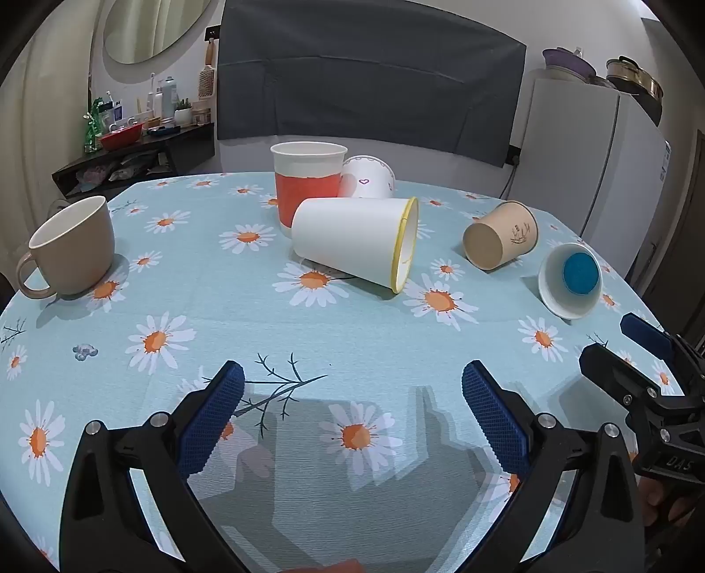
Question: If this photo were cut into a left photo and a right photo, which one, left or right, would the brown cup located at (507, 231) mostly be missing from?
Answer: left

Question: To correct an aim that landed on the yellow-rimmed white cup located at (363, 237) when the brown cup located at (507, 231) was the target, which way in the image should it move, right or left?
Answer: right

